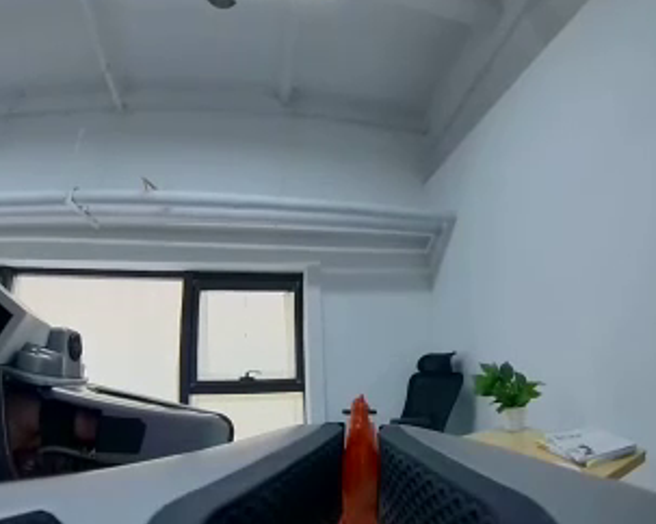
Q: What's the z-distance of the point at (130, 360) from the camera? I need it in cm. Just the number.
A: 233.3
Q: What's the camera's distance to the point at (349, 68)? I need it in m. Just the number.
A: 2.537
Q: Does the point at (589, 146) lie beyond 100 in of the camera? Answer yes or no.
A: No.
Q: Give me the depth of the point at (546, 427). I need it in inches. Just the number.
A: 51.9
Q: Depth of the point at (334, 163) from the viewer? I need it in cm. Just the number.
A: 267.6
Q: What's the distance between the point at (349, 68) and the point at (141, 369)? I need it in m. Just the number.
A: 2.954
